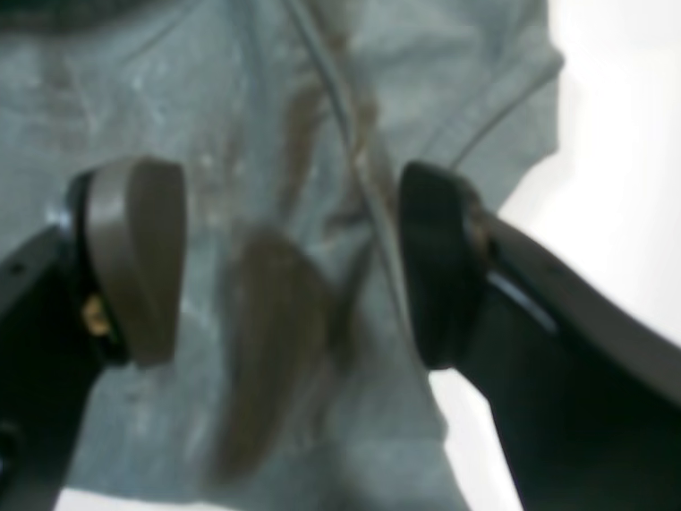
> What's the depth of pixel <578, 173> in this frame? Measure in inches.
About 6 inches from the camera.
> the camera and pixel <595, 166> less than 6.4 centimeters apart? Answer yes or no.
No
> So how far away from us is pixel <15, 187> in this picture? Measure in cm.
Looks like 13 centimeters.
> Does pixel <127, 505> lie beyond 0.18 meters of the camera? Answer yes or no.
No
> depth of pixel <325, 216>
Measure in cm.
13 centimeters, roughly.
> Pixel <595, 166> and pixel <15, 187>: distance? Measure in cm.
~16 centimeters
